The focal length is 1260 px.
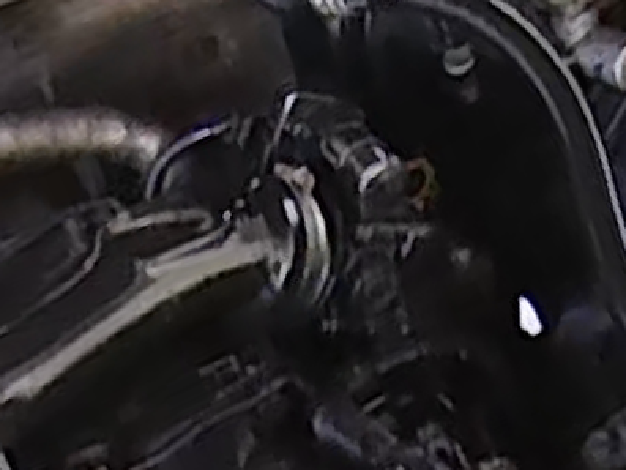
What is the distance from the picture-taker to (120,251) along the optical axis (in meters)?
0.65

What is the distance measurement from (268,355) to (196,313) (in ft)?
0.14

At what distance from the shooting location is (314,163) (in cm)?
70.8

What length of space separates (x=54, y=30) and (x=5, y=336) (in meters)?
0.31

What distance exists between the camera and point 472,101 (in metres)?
0.84

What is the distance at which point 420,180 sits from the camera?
848 mm

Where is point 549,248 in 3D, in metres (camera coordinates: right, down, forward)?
(0.157, 0.009, 0.824)

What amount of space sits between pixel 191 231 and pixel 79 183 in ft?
0.78

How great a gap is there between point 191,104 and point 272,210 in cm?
28.5

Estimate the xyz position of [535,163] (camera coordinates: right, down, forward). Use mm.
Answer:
(147, -48, 822)

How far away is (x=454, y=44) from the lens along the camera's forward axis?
81.3 centimetres

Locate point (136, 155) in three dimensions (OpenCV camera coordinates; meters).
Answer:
(-0.114, -0.052, 0.837)

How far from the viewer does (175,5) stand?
905 mm

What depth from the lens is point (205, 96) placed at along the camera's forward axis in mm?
940

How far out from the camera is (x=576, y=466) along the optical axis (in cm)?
81.6

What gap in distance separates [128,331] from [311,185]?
0.13 meters

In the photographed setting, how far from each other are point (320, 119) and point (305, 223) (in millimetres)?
82

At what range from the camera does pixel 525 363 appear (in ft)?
2.75
